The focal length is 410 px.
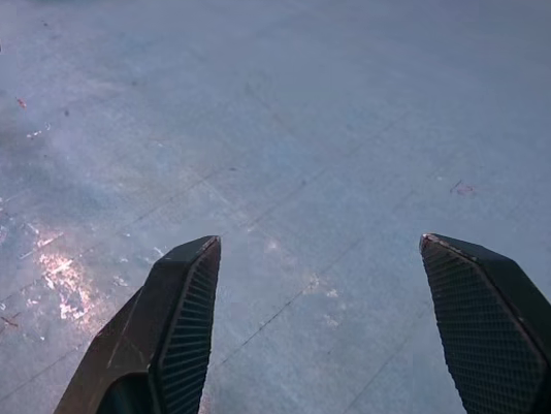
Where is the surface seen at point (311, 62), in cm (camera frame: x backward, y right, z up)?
(-28.8, 2.5, 10.3)

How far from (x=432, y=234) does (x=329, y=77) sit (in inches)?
7.85

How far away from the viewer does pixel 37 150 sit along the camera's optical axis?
20.9cm

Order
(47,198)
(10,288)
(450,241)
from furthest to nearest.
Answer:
1. (47,198)
2. (10,288)
3. (450,241)

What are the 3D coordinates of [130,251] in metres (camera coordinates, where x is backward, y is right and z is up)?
(-0.174, -0.062, -0.019)

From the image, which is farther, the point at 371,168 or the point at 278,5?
the point at 278,5

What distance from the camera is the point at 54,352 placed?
5.65 inches

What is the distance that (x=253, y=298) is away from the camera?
16.3 centimetres

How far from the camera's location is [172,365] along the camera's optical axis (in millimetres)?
67

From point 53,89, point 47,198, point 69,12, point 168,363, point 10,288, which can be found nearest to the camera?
point 168,363

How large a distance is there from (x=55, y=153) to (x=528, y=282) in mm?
213

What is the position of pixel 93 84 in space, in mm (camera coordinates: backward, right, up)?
(-248, -112, 76)

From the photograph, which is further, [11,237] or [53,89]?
[53,89]

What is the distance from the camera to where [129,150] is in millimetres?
213

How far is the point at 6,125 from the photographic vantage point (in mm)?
220

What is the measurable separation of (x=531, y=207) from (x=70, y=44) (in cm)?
30.5

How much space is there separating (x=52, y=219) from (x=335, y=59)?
0.215 m

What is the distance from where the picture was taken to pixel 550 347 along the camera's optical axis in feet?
0.203

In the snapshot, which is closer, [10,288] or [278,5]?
[10,288]

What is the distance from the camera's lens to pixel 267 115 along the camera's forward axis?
0.244m

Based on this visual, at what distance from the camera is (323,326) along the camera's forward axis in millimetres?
158

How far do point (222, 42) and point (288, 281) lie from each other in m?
0.202

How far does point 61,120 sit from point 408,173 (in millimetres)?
194
